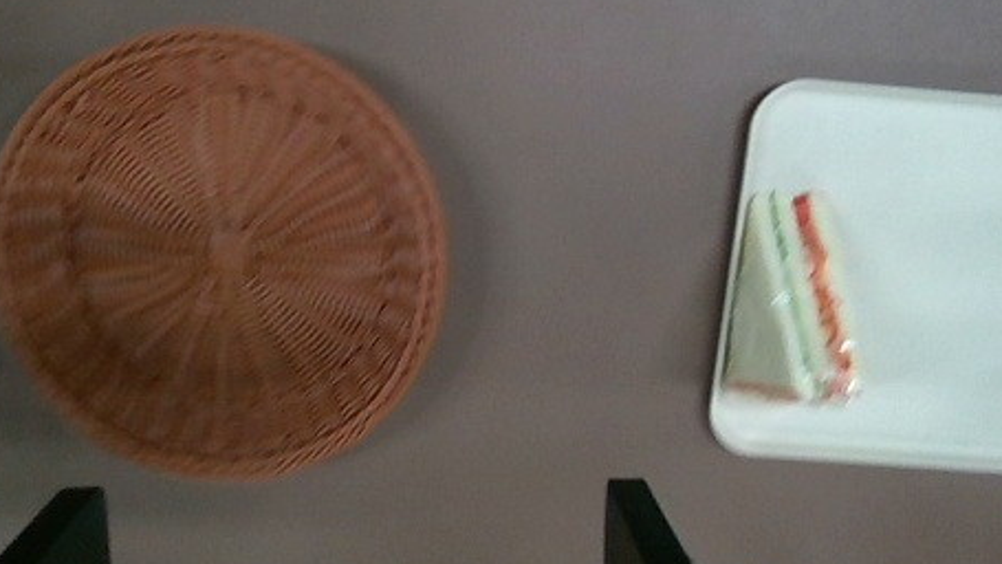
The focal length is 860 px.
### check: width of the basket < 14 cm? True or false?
False.

